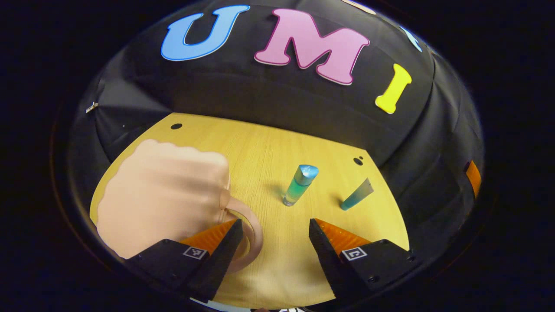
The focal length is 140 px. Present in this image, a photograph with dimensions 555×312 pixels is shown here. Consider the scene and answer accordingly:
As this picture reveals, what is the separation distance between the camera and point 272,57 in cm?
35.3

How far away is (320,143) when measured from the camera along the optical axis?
2.183 ft

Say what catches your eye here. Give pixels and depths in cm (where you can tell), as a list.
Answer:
- suitcase [162,197]
- small bottle [299,185]: 28.6 cm
- slim teal tube [356,194]: 32.9 cm
- wooden table [268,143]: 55.8 cm

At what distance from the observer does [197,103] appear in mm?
512

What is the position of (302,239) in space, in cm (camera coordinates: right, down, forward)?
(5.4, 22.2, 28.6)

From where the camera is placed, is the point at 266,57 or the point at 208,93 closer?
the point at 266,57

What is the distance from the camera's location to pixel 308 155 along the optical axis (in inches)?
22.14

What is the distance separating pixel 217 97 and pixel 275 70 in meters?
0.269

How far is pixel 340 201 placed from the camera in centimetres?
41.0

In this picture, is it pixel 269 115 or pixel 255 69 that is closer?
pixel 255 69

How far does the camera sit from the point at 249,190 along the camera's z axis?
369mm

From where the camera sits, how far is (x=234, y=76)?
0.415 m

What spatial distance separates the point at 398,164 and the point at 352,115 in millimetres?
533

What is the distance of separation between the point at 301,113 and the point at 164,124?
2.154ft

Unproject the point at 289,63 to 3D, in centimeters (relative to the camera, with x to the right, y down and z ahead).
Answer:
(3.0, -37.3, 37.8)

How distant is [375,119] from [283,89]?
0.471 metres

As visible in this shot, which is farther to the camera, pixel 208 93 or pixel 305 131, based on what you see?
pixel 305 131

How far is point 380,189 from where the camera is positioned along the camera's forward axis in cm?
51.0
